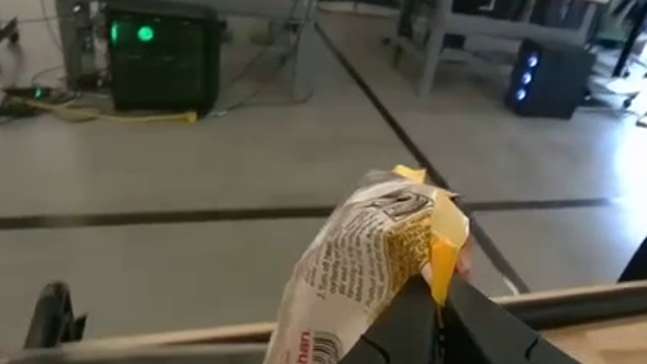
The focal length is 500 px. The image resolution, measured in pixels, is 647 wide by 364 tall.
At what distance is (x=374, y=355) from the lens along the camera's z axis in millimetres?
67

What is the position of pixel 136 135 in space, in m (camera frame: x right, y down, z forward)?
(-0.854, -0.208, 2.459)

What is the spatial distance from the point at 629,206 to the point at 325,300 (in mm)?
2857

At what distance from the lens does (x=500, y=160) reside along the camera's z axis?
2745 millimetres

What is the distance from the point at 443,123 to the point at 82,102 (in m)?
1.998

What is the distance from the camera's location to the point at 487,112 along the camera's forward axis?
11.160 ft

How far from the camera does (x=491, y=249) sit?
198.1cm

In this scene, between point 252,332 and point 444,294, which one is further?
point 252,332

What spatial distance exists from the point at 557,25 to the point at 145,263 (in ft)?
10.818

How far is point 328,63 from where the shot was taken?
385.1cm

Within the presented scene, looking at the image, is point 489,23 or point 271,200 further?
point 489,23

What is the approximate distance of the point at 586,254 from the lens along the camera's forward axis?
2024 millimetres

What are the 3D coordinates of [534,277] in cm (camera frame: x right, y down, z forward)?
(82.6, 37.3, 184.4)

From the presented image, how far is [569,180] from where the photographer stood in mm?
2629

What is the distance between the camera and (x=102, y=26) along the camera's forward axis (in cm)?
270.9

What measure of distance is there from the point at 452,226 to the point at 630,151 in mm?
3666

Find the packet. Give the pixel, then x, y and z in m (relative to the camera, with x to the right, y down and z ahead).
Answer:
[366,277], at (0.010, 0.021, 0.108)

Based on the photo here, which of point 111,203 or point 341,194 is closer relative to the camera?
point 111,203
